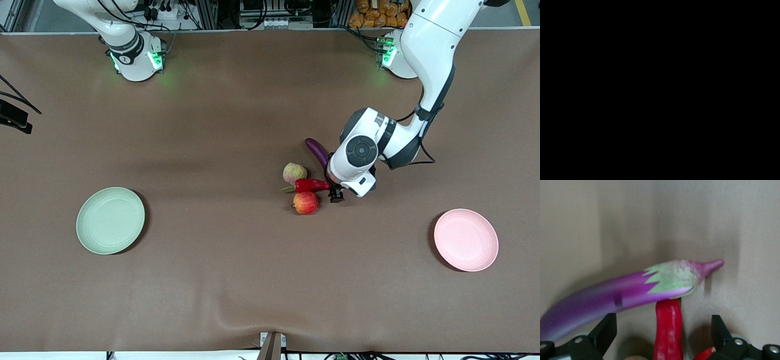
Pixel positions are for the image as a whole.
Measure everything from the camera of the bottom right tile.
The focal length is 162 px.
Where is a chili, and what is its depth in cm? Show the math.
Location: (669, 336)
Edge pixels: (656, 330), (682, 330)
Size in pixels = 682 - 656 = 26 px
True size ~ 2.6 cm
Depth = focal length * true size / size in pixels = 162 * 2.6 / 26 = 16.2 cm
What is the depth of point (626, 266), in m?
0.19
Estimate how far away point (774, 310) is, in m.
0.17
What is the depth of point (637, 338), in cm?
20.7
